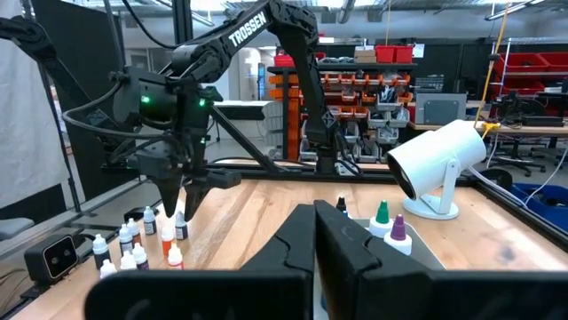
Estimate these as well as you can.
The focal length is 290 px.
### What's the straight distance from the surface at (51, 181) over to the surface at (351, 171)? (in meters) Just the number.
2.41

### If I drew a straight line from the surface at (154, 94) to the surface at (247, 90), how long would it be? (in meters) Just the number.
4.35

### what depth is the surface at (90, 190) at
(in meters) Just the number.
2.53

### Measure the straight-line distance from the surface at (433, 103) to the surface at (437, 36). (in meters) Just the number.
2.57

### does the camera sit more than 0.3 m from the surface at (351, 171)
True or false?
true

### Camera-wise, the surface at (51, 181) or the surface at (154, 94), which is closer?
surface at (154, 94)

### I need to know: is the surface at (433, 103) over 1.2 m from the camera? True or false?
true

